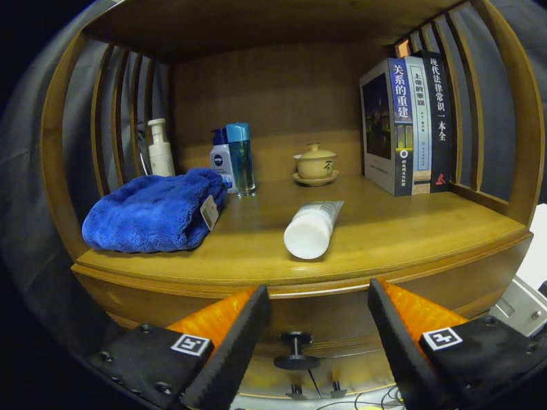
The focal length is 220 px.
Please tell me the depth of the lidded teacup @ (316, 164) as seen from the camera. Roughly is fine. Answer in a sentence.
The camera is separated from the lidded teacup @ (316, 164) by 39 cm.

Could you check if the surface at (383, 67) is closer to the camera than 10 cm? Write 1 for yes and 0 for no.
0

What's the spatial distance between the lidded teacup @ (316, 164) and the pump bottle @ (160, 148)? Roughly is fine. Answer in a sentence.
The vector from the lidded teacup @ (316, 164) to the pump bottle @ (160, 148) has a length of 30 cm.

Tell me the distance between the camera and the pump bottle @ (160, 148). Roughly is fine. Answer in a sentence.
Seen from the camera, the pump bottle @ (160, 148) lies at a depth of 39 cm.

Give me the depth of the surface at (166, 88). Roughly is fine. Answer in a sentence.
From the lens, the surface at (166, 88) is about 42 cm away.

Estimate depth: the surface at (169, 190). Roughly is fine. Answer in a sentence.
The surface at (169, 190) is at a depth of 29 cm.

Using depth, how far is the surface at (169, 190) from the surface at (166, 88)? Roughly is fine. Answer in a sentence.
As the crow flies, the surface at (169, 190) to the surface at (166, 88) is 34 cm.

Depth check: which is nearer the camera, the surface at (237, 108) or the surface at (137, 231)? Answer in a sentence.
The nearer to the camera, of the surface at (237, 108) and the surface at (137, 231), is the surface at (137, 231).

